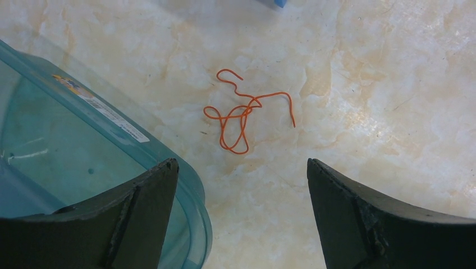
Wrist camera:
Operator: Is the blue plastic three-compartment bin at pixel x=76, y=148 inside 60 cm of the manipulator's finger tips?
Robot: Yes.
